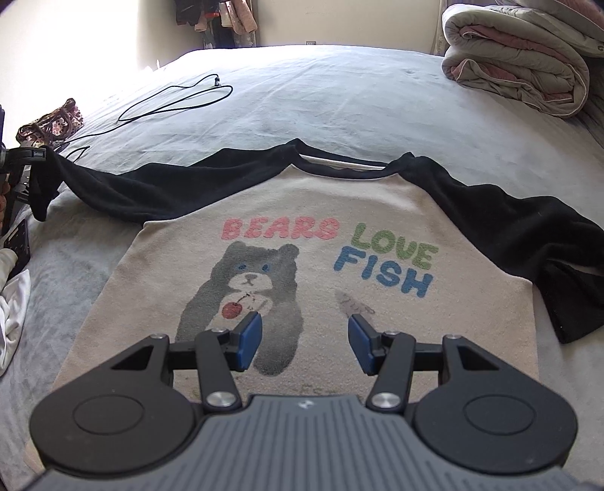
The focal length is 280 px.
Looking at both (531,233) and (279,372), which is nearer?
(279,372)

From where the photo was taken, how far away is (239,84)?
646 mm

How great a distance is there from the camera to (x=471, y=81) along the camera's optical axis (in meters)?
0.594

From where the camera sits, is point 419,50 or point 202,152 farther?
point 419,50

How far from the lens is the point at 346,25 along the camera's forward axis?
1.687m

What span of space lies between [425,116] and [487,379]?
0.488 meters

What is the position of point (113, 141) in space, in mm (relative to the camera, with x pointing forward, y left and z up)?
(497, 432, 250)

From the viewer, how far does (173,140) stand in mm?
436

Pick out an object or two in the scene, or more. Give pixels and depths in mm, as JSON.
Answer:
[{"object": "raglan sweatshirt", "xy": [302, 234], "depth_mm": 252}, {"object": "bed", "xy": [340, 98], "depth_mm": 496}]

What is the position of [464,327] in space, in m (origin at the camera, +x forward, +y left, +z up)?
(0.176, -0.118, -0.056)

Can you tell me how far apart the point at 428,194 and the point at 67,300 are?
0.399m

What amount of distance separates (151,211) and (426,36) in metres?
2.302

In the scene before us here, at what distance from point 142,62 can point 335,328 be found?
7.782 feet

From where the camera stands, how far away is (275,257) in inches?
9.29

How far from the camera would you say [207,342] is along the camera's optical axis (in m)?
0.084

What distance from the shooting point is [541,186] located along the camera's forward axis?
0.925 feet

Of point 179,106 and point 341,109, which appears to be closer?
point 341,109

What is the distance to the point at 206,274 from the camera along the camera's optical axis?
23.0 cm
